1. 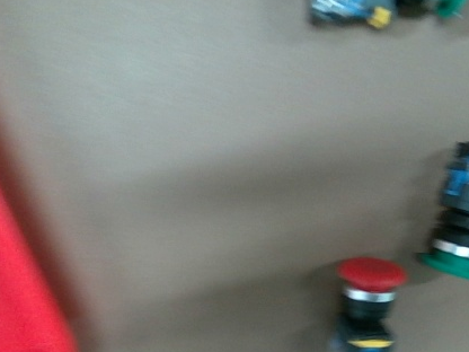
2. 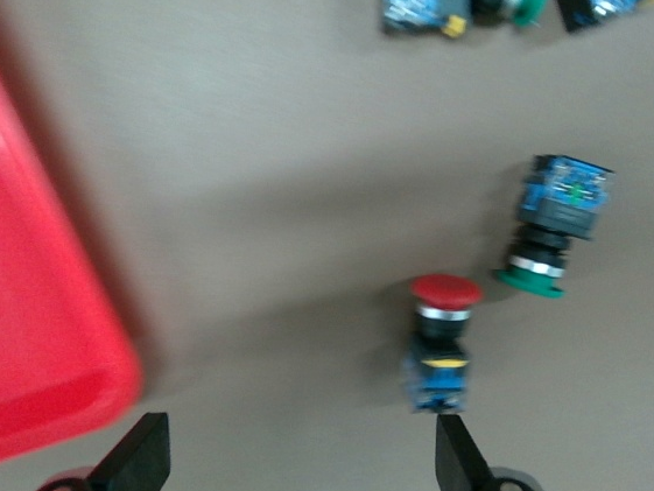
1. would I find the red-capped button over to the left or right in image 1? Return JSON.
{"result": "right"}
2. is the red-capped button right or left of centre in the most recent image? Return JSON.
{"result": "right"}
